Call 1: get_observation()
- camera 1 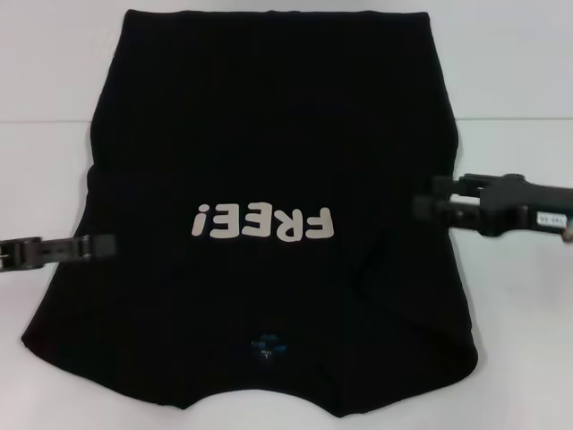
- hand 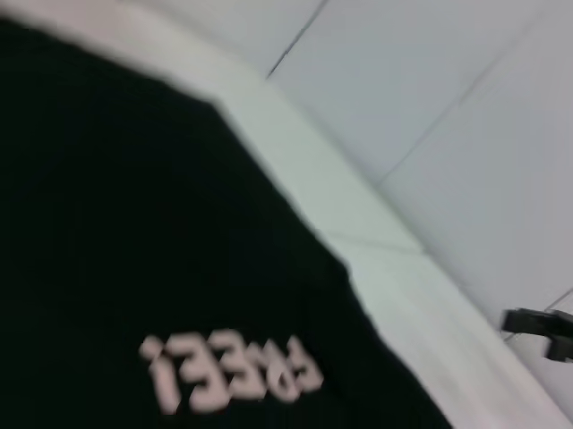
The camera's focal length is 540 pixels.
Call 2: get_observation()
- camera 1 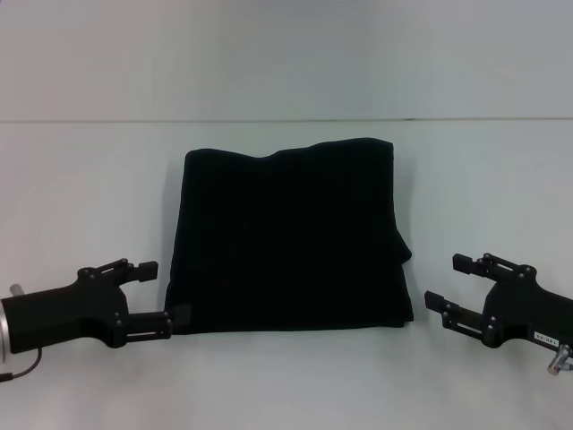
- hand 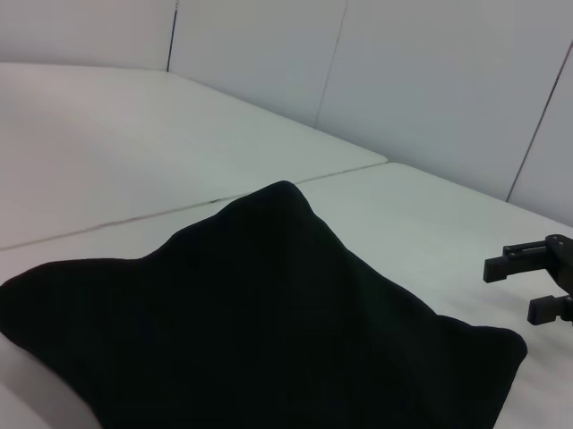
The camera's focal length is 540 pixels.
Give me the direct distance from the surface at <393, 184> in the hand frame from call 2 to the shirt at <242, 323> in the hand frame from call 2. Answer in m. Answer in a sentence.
Taking depth into account, the surface at <393, 184> in the hand frame from call 2 and the shirt at <242, 323> in the hand frame from call 2 are 0.503 meters apart.
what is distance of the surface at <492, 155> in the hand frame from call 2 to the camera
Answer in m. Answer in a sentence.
Measured from the camera, the surface at <492, 155> in the hand frame from call 2 is 0.888 meters away.
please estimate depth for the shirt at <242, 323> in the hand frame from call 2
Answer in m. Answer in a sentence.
Along the camera's viewing axis, the shirt at <242, 323> in the hand frame from call 2 is 0.367 meters out.
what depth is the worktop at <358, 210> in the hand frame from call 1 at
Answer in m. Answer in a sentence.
As far as I can tell, the worktop at <358, 210> in the hand frame from call 1 is 0.905 meters from the camera.
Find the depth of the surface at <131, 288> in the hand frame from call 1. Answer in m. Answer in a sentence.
In camera coordinates, the surface at <131, 288> in the hand frame from call 1 has a depth of 0.370 meters.
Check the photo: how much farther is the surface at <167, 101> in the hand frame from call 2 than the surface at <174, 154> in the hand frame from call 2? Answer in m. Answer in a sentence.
The surface at <167, 101> in the hand frame from call 2 is more remote from the camera than the surface at <174, 154> in the hand frame from call 2 by 0.244 meters.
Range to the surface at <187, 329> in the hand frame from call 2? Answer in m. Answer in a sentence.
The z-distance from the camera to the surface at <187, 329> in the hand frame from call 2 is 0.349 meters.
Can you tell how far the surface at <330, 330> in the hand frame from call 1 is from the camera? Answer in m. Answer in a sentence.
From where the picture was taken, the surface at <330, 330> in the hand frame from call 1 is about 0.514 meters away.
